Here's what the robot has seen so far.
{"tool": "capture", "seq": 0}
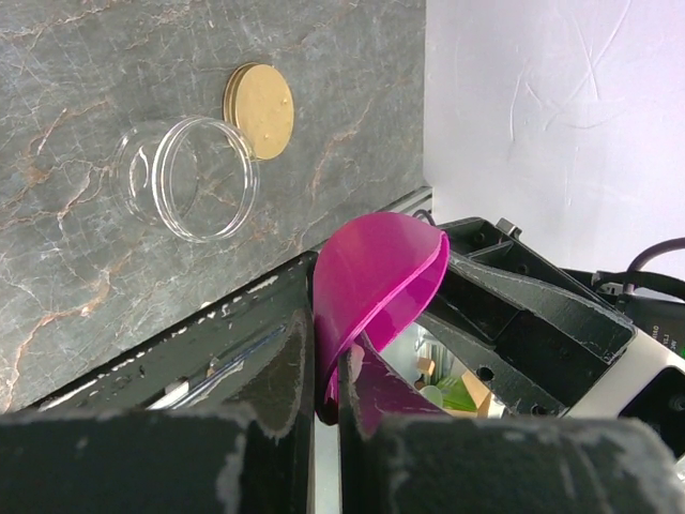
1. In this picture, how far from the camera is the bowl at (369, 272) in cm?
about 12.3 centimeters
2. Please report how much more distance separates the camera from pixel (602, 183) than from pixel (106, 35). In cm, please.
about 41.6 centimeters
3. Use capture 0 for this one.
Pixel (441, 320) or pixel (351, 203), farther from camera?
pixel (351, 203)
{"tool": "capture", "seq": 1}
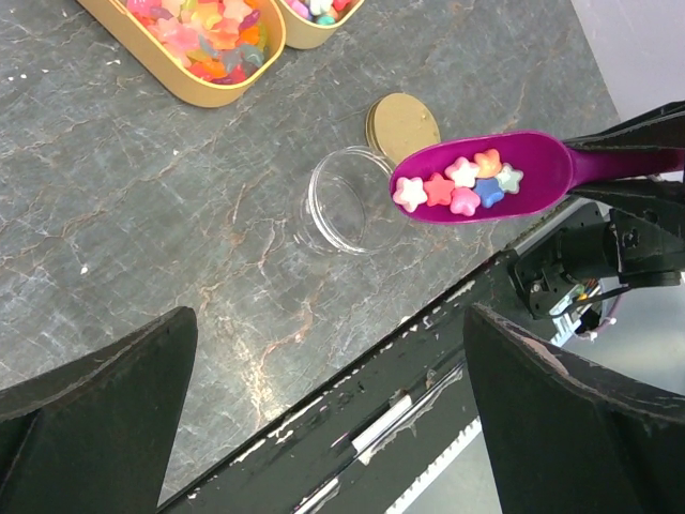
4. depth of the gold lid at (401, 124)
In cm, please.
about 44.6 centimeters
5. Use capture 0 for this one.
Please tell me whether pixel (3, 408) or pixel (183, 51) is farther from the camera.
pixel (183, 51)
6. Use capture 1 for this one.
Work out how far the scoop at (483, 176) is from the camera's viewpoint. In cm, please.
about 32.6 centimeters
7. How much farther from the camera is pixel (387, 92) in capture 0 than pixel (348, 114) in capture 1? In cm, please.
21.3 centimeters
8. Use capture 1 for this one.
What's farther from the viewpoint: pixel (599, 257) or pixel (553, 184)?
pixel (599, 257)
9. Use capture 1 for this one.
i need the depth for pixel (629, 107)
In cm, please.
about 70.2 centimeters
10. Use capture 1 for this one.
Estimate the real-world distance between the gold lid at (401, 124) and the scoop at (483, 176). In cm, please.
about 14.5 centimeters
